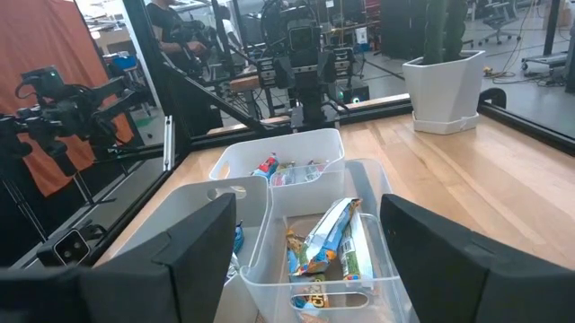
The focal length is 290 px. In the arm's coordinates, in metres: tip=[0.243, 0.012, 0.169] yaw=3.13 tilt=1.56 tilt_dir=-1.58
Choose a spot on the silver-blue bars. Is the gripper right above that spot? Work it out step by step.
Silver-blue bars: at (325, 237)
Going straight down, the gripper lands: below the picture
Offset right in the picture ≈ 0.004 m
Offset up in the picture ≈ 0.168 m
Picture right, in the arm's axes = (cos(yaw), sin(yaw)) = (cos(3.13), sin(3.13)) = (-1.000, 0.012)
Picture up, in the arm's axes = (-sin(yaw), cos(yaw)) = (-0.012, -1.000)
Move = offset right * picture right + offset up * picture up = 0.004 * (-1.000, 0.012) + 0.168 * (-0.012, -1.000) = (-0.006, -0.168) m
Target = tip + move = (0.243, 0.012) + (-0.006, -0.168) = (0.237, -0.156) m
Length of the move = sqrt((-0.006)^2 + (-0.168)^2) = 0.168 m
Lined up (within 0.02 m)? 0.168 >= 0.02, so no
